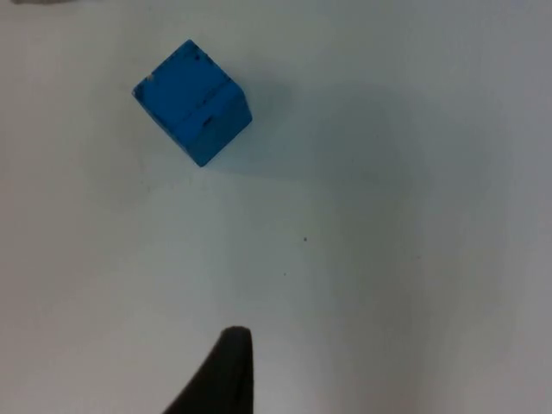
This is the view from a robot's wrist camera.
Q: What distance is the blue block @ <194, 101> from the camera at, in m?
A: Its depth is about 0.315 metres.
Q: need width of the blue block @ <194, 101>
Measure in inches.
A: Probably around 2.6 inches.
